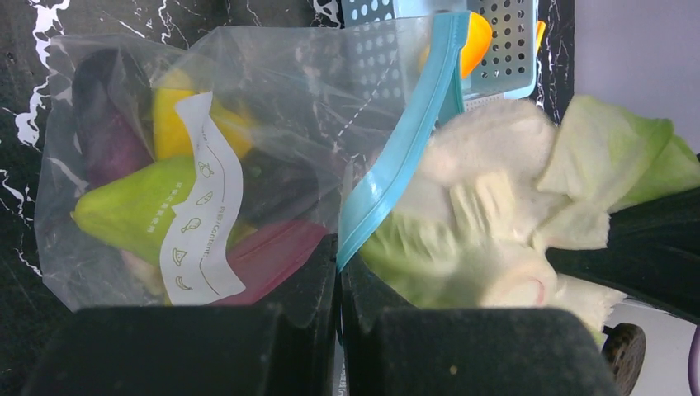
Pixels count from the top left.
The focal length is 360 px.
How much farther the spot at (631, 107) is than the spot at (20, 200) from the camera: 0.394 metres.
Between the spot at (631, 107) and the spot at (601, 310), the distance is 0.671 metres.
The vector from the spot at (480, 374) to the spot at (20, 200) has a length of 0.306 metres.
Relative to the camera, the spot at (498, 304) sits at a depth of 0.118 metres.
